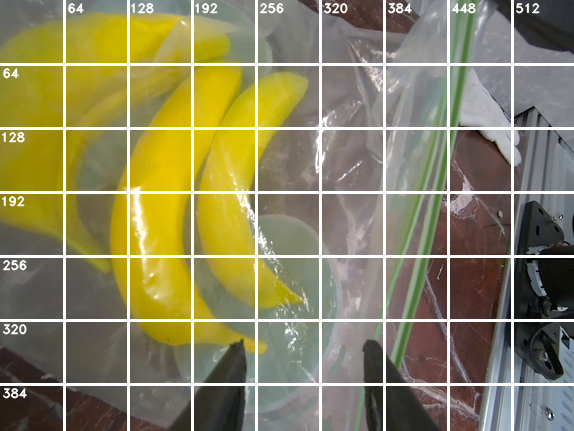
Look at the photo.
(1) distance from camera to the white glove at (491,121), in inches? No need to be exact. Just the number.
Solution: 13
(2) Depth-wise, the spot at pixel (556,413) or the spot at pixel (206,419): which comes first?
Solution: spot at pixel (206,419)
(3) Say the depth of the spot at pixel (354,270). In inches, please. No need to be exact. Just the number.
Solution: 8
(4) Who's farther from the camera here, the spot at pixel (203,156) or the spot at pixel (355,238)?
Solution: spot at pixel (355,238)
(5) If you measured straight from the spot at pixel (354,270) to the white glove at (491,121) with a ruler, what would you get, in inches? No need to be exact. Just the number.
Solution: 12
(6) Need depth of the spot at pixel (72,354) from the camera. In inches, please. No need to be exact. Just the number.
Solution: 6
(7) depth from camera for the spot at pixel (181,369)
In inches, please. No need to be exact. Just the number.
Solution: 6
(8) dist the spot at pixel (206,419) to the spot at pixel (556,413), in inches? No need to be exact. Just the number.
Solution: 15
